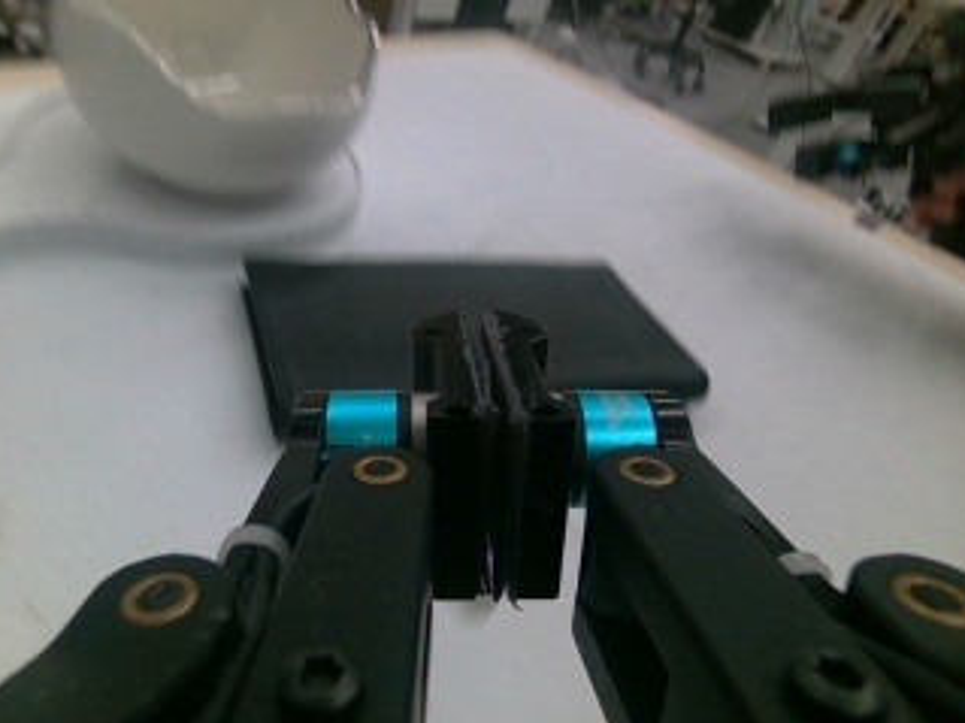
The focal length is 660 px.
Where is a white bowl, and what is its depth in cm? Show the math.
Pixel: (216, 101)
Endpoints: (74, 98), (364, 98)
Apparent size = 364 - 74 = 290 px
True size ≈ 11.8 cm
Distance from the camera = focal length * true size / apparent size = 660 * 11.8 / 290 = 26.9 cm
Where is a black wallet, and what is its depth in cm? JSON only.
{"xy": [337, 313], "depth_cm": 26.1}
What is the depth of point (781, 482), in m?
0.276
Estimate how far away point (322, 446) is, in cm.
8.8
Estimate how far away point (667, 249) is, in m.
0.417
